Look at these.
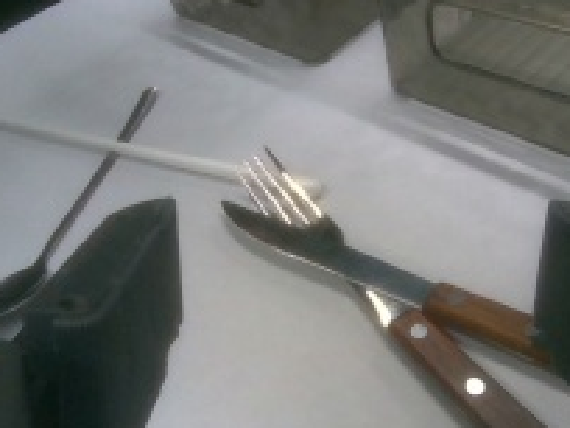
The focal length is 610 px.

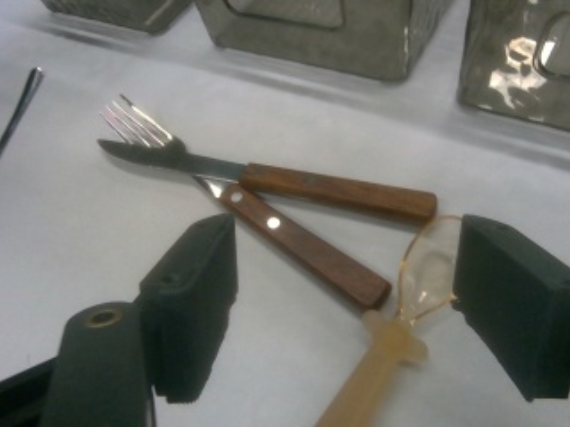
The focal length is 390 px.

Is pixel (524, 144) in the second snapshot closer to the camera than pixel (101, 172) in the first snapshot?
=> yes
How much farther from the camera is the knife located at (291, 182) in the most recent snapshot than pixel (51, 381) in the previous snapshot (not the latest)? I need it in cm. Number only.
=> 12.5
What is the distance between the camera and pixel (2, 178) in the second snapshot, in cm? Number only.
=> 26.2
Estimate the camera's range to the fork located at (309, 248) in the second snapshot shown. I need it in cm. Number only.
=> 17.1
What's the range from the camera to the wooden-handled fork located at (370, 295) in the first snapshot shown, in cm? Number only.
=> 22.8
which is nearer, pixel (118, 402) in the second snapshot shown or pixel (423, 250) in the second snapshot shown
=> pixel (118, 402) in the second snapshot shown
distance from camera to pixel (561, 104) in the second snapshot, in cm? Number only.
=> 17.2
